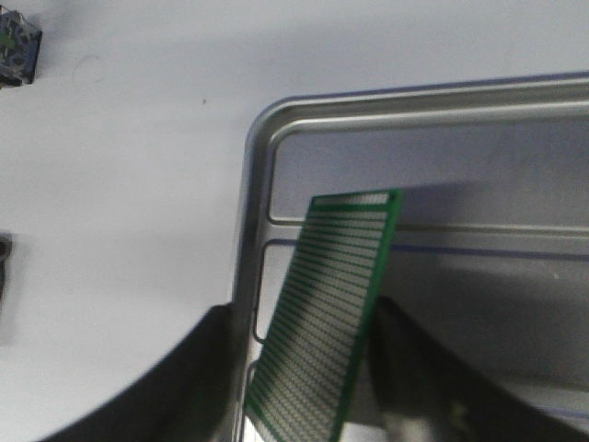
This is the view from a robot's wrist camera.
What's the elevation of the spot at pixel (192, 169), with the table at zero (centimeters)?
It's 0.0 cm up.
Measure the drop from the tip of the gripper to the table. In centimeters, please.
The tips are 4.8 cm up.
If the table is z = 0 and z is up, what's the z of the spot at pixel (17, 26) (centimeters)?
It's 1.6 cm up.
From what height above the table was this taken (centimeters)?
It's 16.2 cm up.
